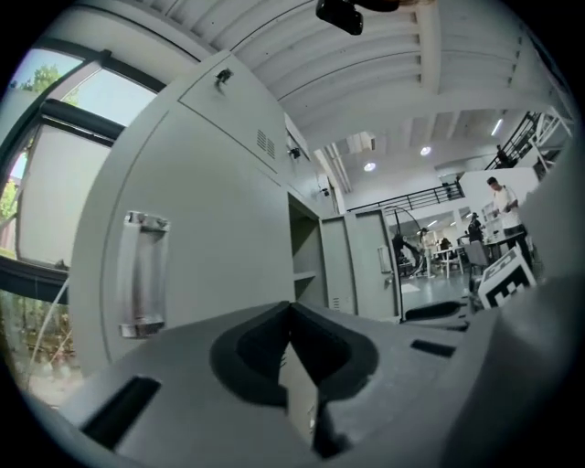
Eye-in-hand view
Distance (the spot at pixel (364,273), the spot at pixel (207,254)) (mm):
489
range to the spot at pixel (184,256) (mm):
117
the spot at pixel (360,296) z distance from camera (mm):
433
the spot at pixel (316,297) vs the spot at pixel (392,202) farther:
spot at pixel (392,202)
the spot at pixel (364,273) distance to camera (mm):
452
